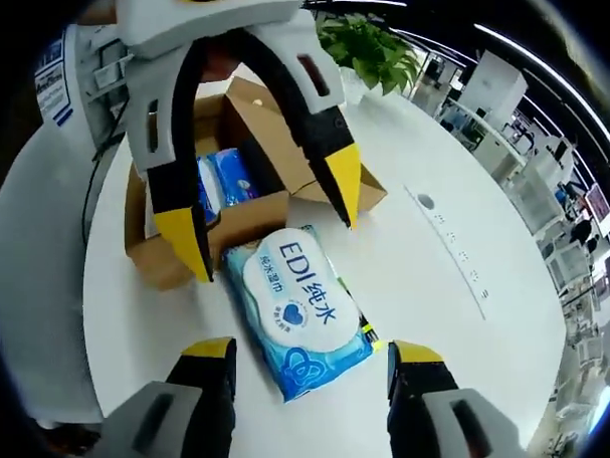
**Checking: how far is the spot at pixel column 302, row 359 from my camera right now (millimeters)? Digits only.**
134

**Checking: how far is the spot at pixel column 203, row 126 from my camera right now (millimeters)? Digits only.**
338

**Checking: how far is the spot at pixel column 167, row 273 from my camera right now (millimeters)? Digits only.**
177

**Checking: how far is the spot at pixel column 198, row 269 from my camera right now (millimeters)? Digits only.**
104

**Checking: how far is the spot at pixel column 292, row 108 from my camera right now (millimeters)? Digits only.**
93

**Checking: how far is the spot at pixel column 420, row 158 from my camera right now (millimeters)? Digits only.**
471

